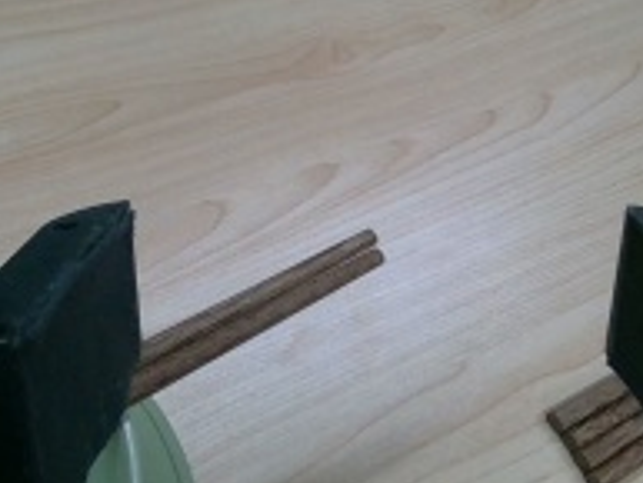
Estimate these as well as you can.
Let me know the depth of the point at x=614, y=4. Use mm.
Roughly 390mm
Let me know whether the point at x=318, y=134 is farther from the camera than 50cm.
No
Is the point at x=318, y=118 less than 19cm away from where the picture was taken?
No
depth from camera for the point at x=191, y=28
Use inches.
Roughly 12.7in
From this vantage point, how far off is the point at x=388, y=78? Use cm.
Roughly 32.7cm
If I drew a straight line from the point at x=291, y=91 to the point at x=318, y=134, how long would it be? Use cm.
Roughly 2.6cm
